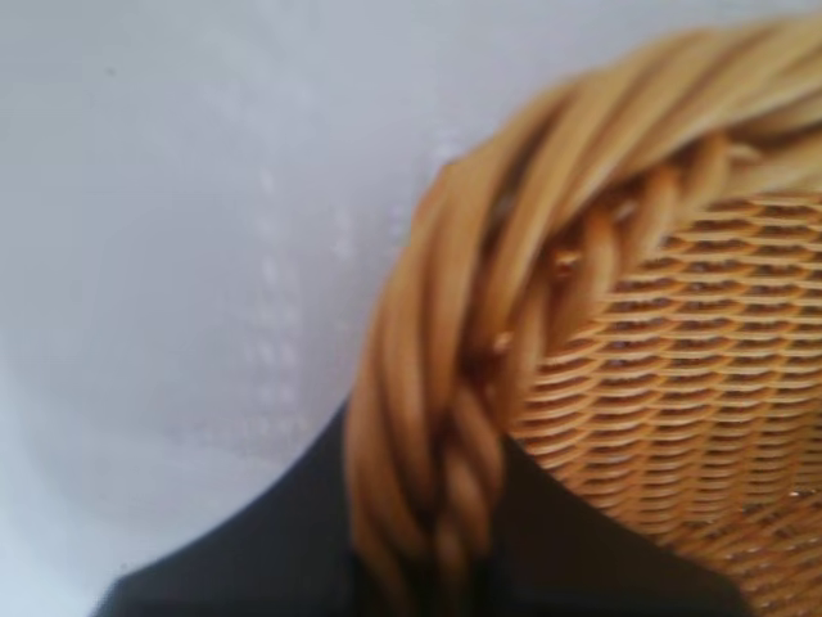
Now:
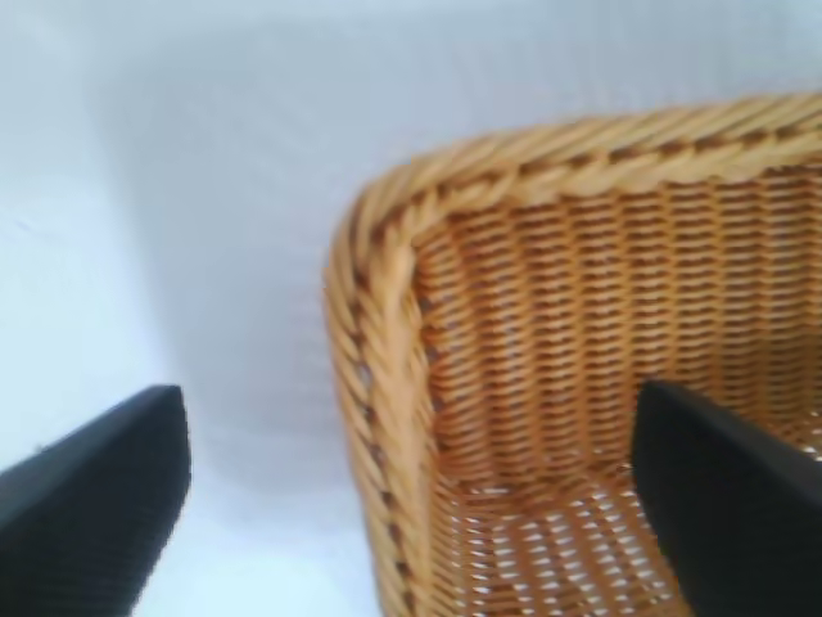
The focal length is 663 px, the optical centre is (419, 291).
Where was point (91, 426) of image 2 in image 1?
on the gripper
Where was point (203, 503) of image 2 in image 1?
[47, 533]
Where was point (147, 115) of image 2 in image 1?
out of view
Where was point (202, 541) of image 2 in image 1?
[43, 586]
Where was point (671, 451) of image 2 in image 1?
on the gripper
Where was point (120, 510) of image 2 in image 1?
on the gripper
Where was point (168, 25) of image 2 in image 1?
out of view
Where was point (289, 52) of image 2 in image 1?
out of view
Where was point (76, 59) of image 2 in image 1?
out of view
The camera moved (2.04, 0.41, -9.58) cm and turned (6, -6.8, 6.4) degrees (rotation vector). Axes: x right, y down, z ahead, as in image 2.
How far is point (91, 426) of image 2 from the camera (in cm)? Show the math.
Match in image 1: it moves with the camera, so can't triangulate
Depth by eye ≈ 10.1 cm
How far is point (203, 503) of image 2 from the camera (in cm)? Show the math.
Match in image 1: (47, 533)
Lens distortion: small
With the camera's turn undone = (47, 533) rotated by (-6, 6.8, -6.4) degrees = (162, 635)
Parallax in y = 635 − 503 = 132 px
Pixels from centre = 635 − 291 = 344 px
Depth = (focal length × move down − pixels from centre × move ahead) ÷ parallax = (663 × 0.41 − 344 × (-9.58)) ÷ 132 = (271.83 − (-3295.52)) ÷ 132 = 3567.35 ÷ 132 = 27.0 cm
